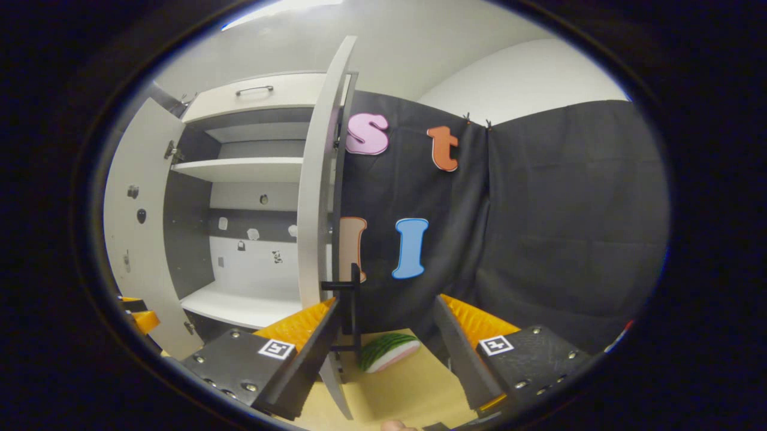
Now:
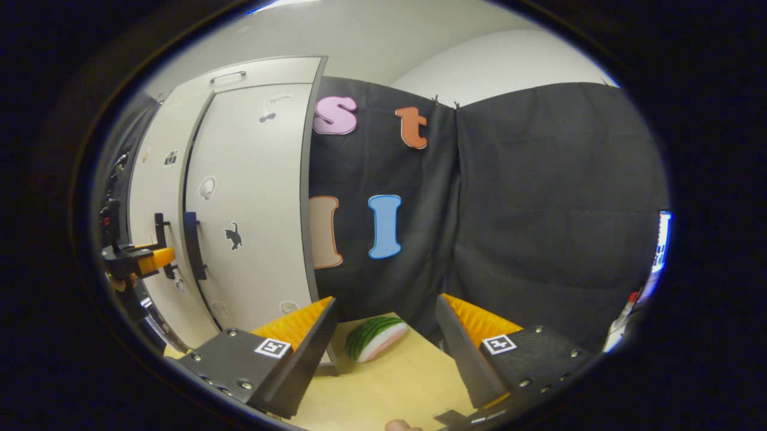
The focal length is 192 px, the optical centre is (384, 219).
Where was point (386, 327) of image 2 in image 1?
[400, 343]
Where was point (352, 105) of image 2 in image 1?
[384, 123]
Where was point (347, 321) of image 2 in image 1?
[361, 333]
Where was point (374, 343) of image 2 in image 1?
[385, 358]
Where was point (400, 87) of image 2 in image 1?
[431, 103]
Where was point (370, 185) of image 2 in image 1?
[399, 208]
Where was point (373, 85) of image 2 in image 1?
[404, 101]
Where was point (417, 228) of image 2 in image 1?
[442, 252]
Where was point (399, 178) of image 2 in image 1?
[428, 201]
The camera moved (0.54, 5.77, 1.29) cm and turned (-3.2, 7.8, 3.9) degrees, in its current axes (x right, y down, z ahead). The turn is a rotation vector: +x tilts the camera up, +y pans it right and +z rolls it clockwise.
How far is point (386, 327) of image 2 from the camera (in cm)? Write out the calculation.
In image 1: (400, 343)
Lens distortion: too large to triangulate
Depth by eye ≈ 60.6 cm
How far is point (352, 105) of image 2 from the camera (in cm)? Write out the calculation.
In image 1: (384, 123)
Lens distortion: too large to triangulate
Depth by eye ≈ 68.1 cm
